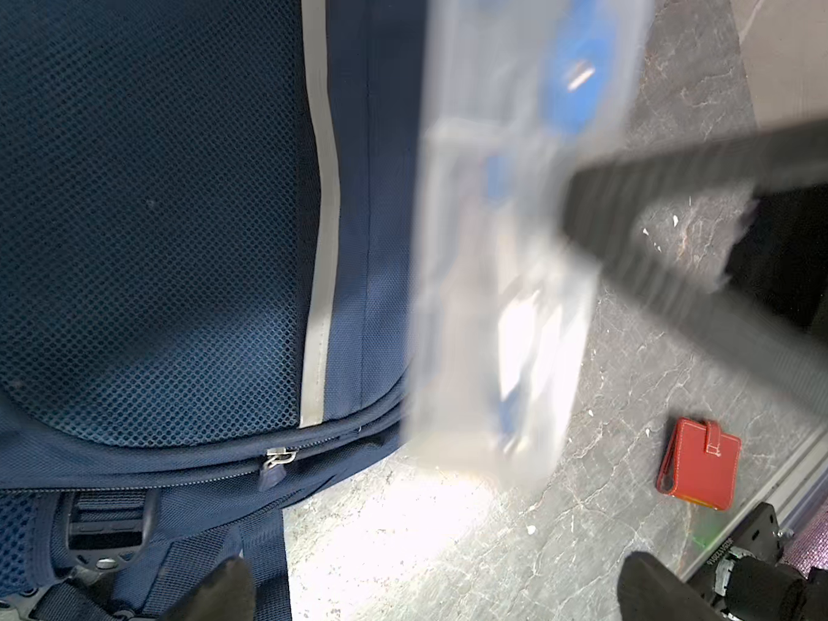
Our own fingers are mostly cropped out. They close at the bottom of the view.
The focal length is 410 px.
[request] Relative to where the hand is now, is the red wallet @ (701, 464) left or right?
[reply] right
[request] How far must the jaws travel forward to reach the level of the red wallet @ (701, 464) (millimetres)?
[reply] ~269mm
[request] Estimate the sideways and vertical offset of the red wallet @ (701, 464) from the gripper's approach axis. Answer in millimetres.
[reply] right: 277mm / down: 199mm
